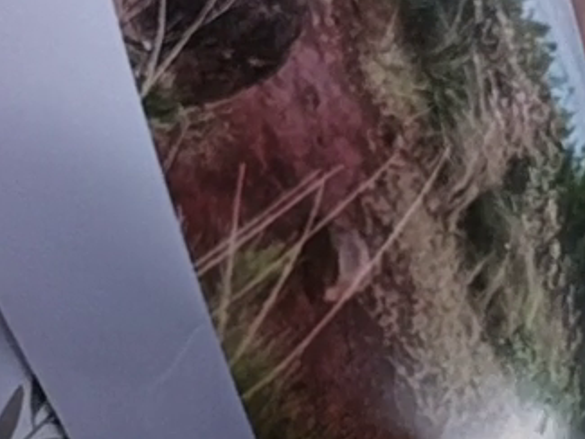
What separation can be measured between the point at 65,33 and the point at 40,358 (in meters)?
0.051

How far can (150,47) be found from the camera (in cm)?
8.6

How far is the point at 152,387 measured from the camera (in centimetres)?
8.9

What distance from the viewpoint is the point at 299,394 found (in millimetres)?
90

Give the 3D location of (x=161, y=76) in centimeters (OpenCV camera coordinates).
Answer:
(-1.9, -2.1, 8.7)

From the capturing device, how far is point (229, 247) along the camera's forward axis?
8.8 centimetres

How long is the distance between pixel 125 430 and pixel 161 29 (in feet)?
0.204

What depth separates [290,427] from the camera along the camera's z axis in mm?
90

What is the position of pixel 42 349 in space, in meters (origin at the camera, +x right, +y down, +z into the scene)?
(-0.040, 0.021, 0.091)

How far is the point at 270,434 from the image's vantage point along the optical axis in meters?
0.089

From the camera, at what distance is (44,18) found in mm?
83

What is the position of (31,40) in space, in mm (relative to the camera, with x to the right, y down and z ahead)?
(-39, -26, 83)

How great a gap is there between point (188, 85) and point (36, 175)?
2.6 centimetres

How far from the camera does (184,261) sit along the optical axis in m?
0.087

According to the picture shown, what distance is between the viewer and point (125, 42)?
3.36 inches

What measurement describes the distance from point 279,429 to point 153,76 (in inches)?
2.19
